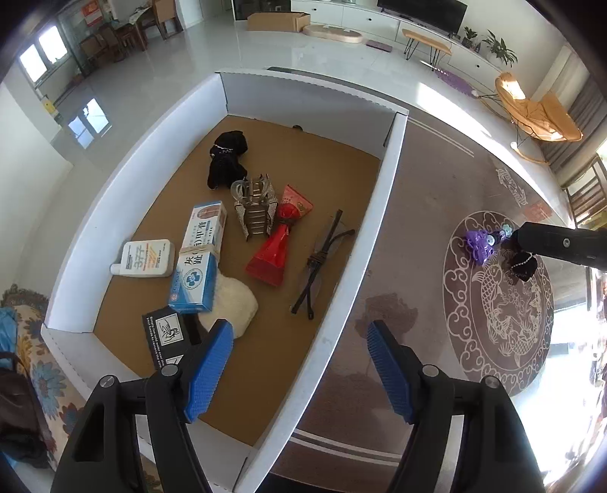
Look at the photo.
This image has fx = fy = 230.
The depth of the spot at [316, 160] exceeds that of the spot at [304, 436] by 10.5 centimeters.
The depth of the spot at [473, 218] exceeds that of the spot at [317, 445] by 9.2 centimeters.
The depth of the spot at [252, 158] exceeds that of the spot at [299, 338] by 7.4 centimeters.
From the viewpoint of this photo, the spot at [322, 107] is 29.0 centimeters away.
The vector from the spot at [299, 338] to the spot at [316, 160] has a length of 25.3 centimeters.
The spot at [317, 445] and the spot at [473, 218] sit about 41.9 centimeters from each other.
